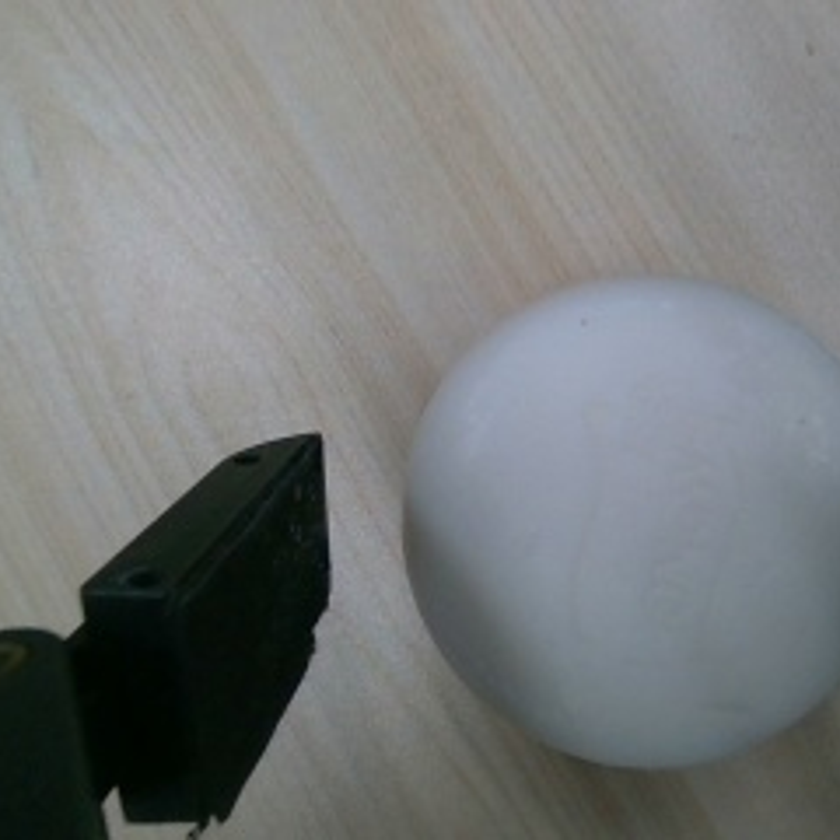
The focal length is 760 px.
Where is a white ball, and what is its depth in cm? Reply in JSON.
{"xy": [649, 491], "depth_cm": 9.4}
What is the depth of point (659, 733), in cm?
9.4
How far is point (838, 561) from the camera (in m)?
0.094
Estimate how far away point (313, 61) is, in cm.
13.1
